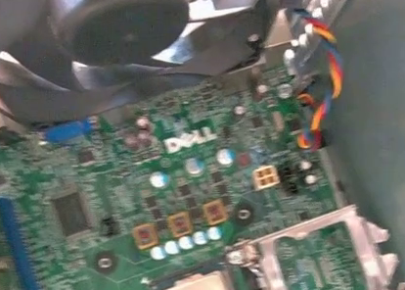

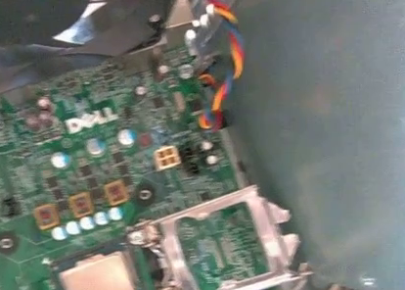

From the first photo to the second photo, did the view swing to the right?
yes
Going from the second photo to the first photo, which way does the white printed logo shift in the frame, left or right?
right
